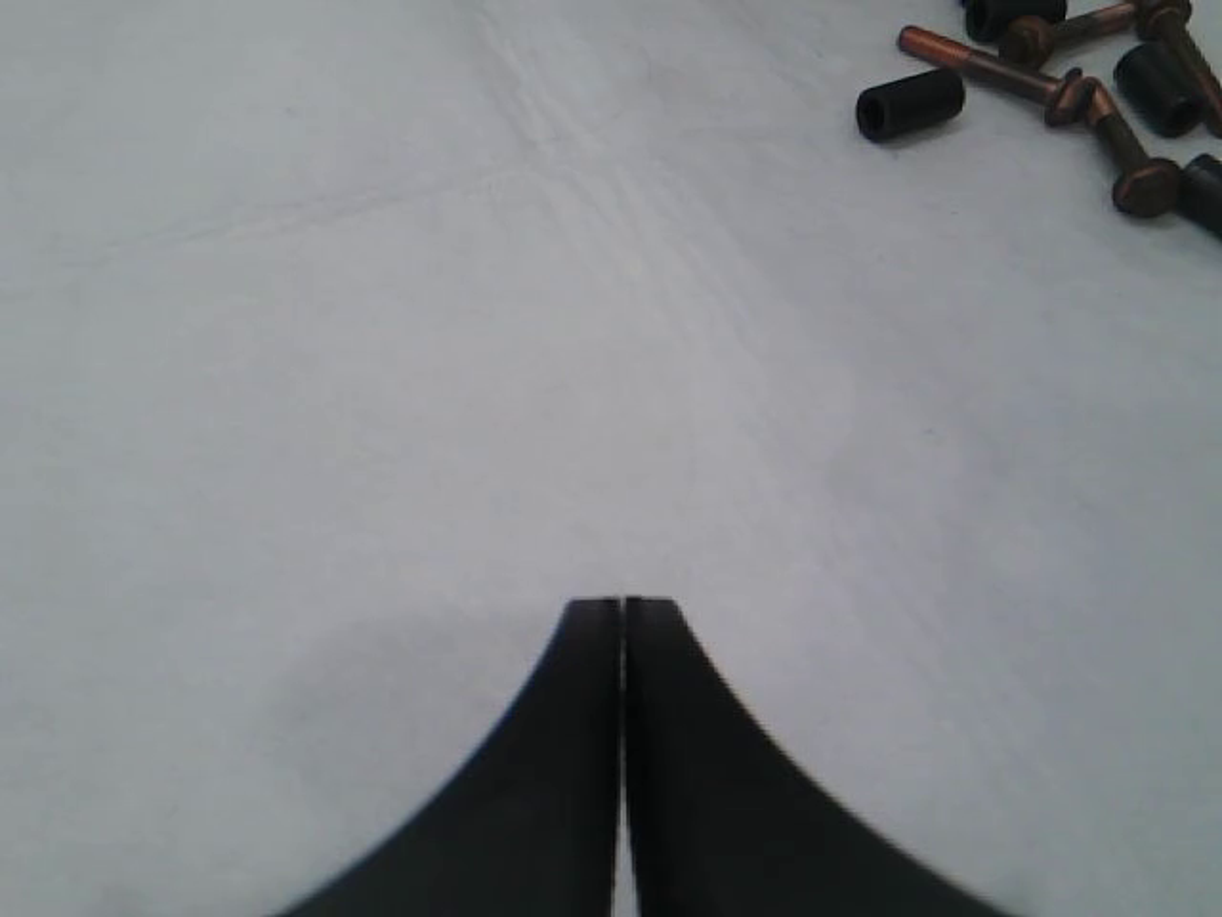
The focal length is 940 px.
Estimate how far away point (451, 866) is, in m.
0.064
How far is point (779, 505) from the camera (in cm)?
24.0
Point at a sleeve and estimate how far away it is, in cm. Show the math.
Pixel: (911, 106)
Opposite edges: (858, 121), (964, 90)
Size in pixels = √((964 − 858)² + (121 − 90)²) = 110 px
Actual size ≈ 3.9 cm
Depth = focal length × actual size / size in pixels = 940 × 3.9 / 110 = 33.3 cm
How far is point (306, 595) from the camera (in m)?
0.217
